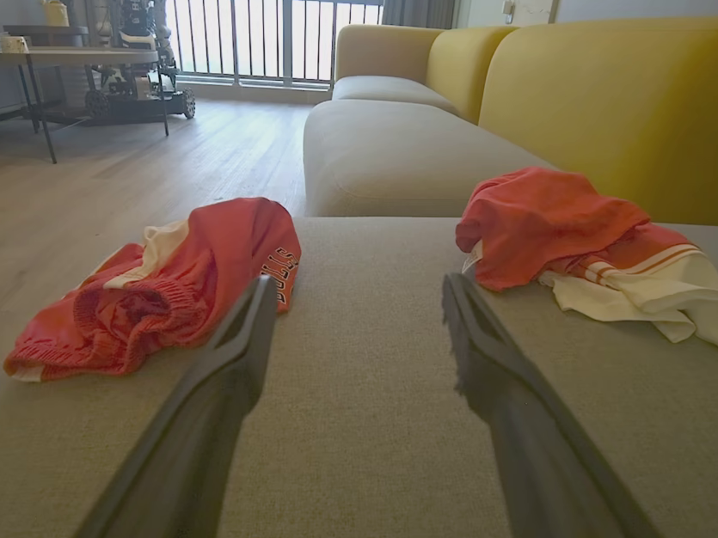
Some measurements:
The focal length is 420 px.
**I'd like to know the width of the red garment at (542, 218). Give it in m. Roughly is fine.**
0.15 m

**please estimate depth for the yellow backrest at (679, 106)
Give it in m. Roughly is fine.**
0.73 m

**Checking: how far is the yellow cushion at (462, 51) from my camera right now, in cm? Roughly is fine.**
203 cm

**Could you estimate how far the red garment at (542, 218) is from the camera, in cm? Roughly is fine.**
37 cm

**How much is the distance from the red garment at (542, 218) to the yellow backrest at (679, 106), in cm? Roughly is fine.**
59 cm

